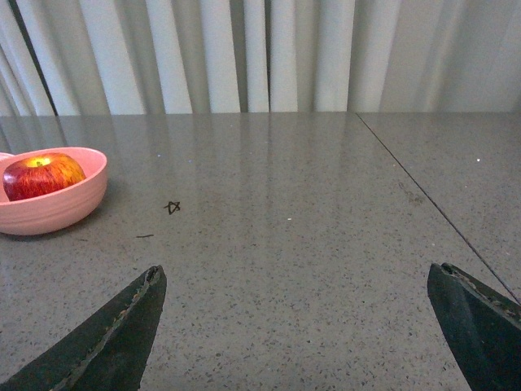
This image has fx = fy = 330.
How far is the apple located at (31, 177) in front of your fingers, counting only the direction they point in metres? 0.219
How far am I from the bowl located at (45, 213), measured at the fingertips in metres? 0.287
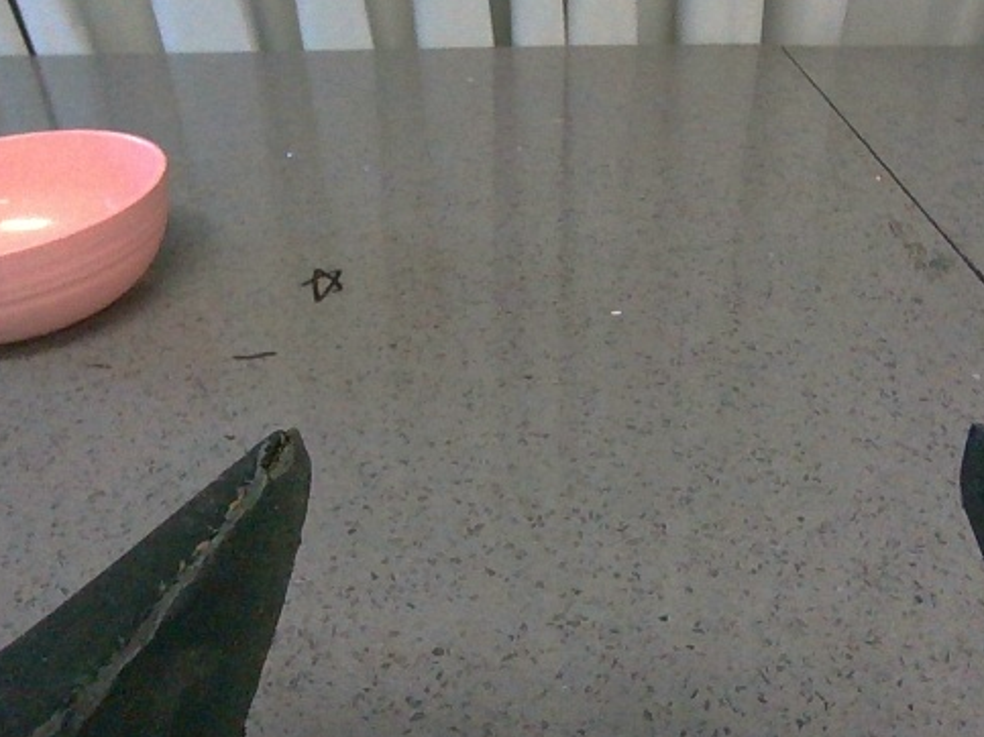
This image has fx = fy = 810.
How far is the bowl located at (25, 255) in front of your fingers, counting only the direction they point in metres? 0.178
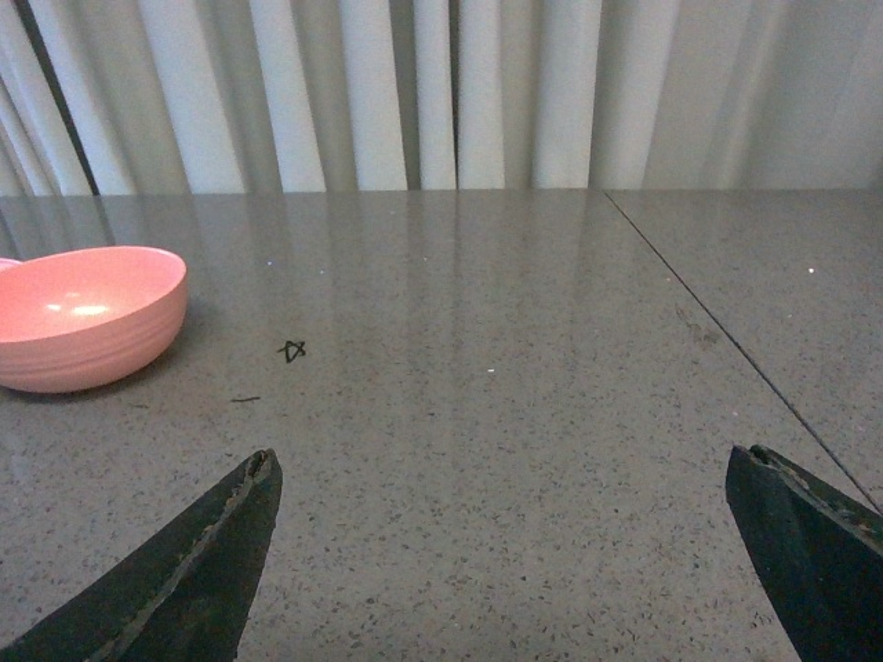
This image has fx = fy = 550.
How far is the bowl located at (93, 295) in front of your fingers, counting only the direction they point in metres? 0.286
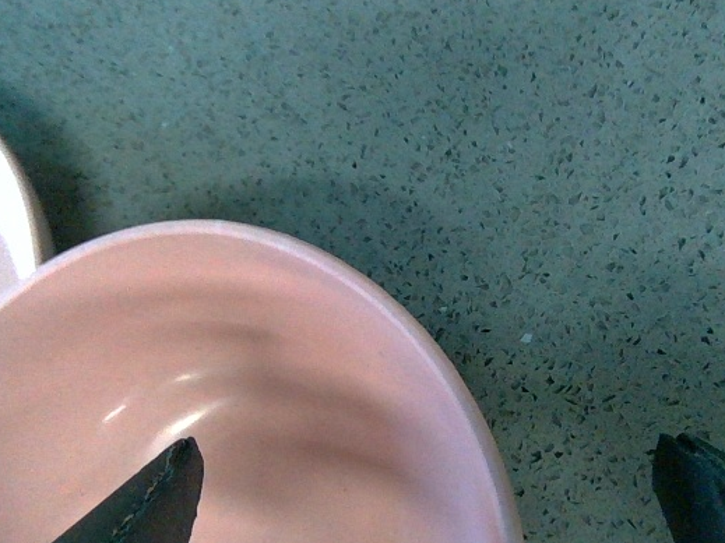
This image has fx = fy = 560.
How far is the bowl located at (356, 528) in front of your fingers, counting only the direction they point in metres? 0.020
